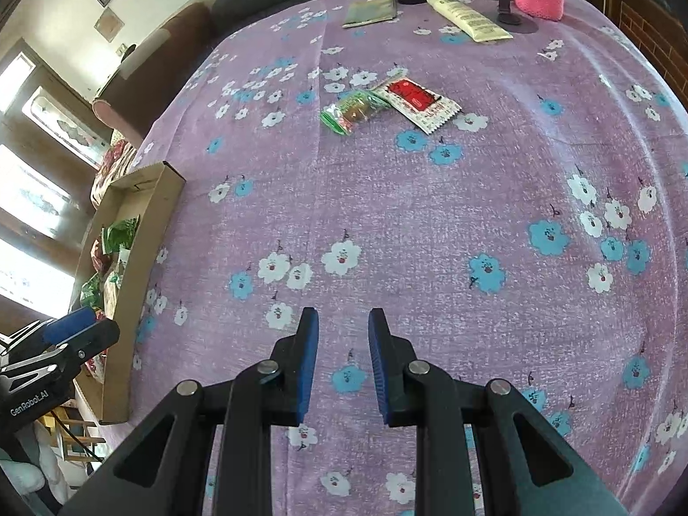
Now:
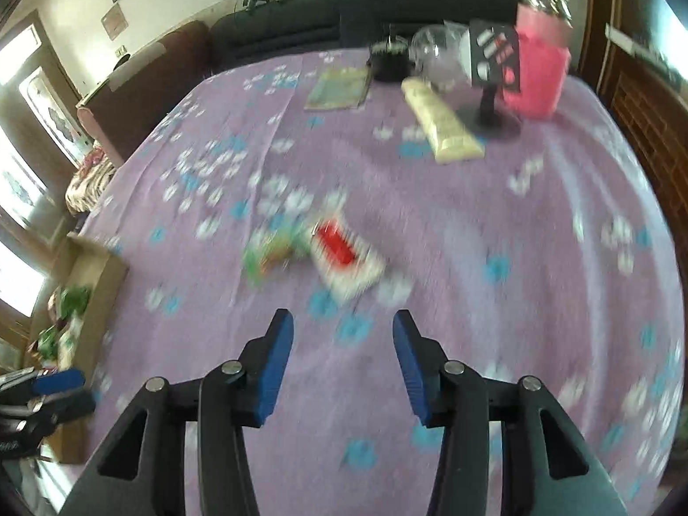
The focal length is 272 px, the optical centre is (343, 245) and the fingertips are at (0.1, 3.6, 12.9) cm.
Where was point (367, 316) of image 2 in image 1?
[455, 141]
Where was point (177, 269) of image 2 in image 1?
[244, 159]
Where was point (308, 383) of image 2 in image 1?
[414, 202]
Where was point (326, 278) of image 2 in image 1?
[410, 116]
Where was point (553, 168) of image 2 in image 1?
[573, 46]
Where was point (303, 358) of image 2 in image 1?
[402, 185]
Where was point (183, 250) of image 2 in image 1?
[247, 143]
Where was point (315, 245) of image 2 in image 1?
[392, 97]
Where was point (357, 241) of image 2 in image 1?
[429, 90]
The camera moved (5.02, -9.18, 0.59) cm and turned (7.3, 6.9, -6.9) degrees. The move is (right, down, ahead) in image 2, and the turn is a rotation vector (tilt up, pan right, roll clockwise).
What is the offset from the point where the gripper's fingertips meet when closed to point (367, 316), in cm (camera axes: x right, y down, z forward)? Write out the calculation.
Match in image 1: (455, 141)
Lens distortion: too large to triangulate
Depth ≈ 18.4 cm
Right of the camera = (x - centre x) × depth / focal length = (367 - 343) × 18.4 / 272 = 1.6 cm
Down from the camera = (y - centre y) × depth / focal length = (316 - 245) × 18.4 / 272 = 4.8 cm
From the fingertips = (right, down, depth) - fingertips = (1.6, 4.8, 18.4) - (0.1, 3.6, 12.9) = (1.5, 1.2, 5.5) cm
Between the fingers? no
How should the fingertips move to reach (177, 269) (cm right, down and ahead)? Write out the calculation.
Match in image 1: (244, 159)
Lens distortion: too large to triangulate
Depth ≈ 23.7 cm
Right of the camera ≈ -16.7 cm
Down from the camera ≈ 2.4 cm
From the fingertips = (right, down, depth) - fingertips = (-16.7, 2.4, 23.7) - (0.1, 3.6, 12.9) = (-16.8, -1.2, 10.8) cm
Between the fingers? no
